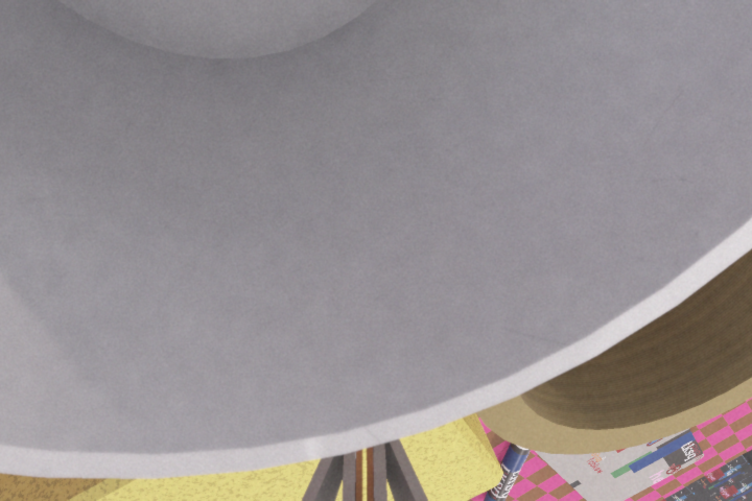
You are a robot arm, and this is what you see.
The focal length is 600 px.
1. What's the along-axis gap between the gripper tips and the spot at pixel column 574, row 391, in metres? Round it. Reply in plain English.
Along the gripper's pointing direction, the spot at pixel column 574, row 391 lies ahead of the fingertips by 0.03 meters.
2. What's the along-axis gap between the gripper tips and the card located at column 626, row 467, in metres? Round it. Reply in plain English.
Along the gripper's pointing direction, the card located at column 626, row 467 lies ahead of the fingertips by 0.10 meters.
3. What's the along-axis gap between the gripper tips and the spot at pixel column 695, row 342, in metres? Round it. Reply in plain English.
Along the gripper's pointing direction, the spot at pixel column 695, row 342 lies ahead of the fingertips by 0.04 meters.
